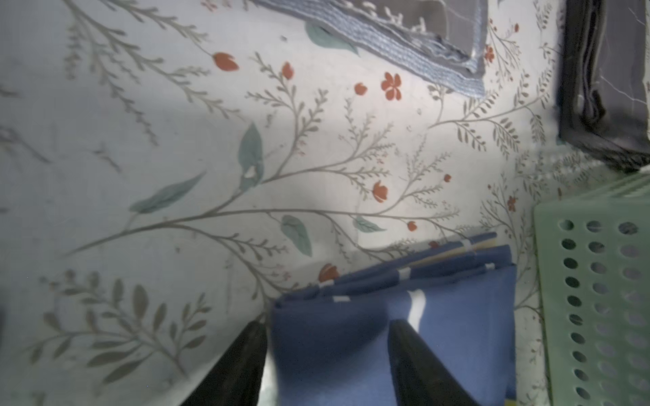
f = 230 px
lateral offset of the pillowcase at (387, 292) from the gripper fingers?
Answer:
3.3 cm right, approximately.
Could you estimate how far the pillowcase at (387, 292) is from the camera?
Answer:
Close to 11.9 cm.
